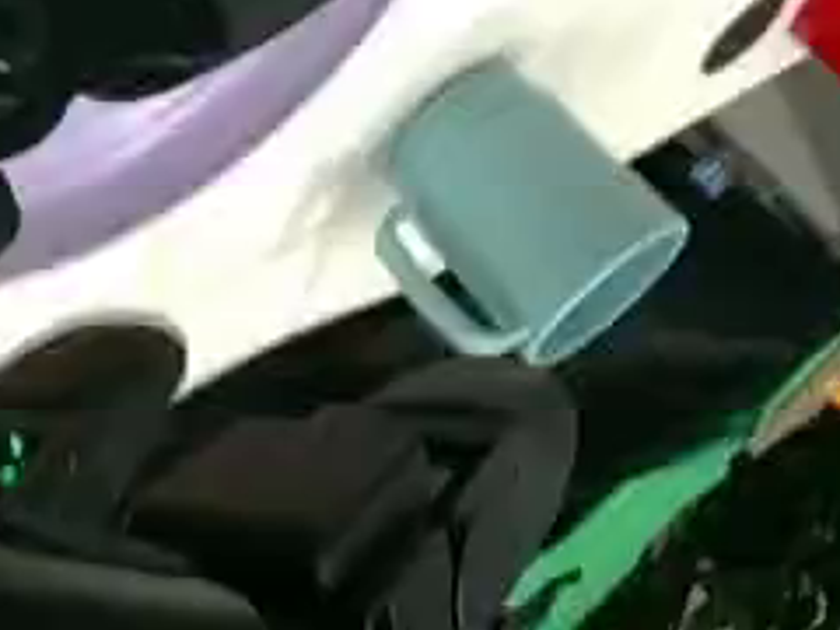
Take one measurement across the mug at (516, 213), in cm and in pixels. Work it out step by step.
Real size ~ 9.1 cm
Edge pixels: (418, 313), (593, 137)
Size in the image = sqrt((593 - 418)**2 + (313 - 137)**2) = 248 px
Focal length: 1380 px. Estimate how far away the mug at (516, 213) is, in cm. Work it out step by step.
Distance from the camera = focal length * real size / size in the image = 1380 * 9.1 / 248 = 50.6 cm
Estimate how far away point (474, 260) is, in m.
0.50
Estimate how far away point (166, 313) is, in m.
0.49
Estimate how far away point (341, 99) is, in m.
0.46
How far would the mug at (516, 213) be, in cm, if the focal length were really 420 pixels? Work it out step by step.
Distance from the camera = focal length * real size / size in the image = 420 * 9.1 / 248 = 15.4 cm
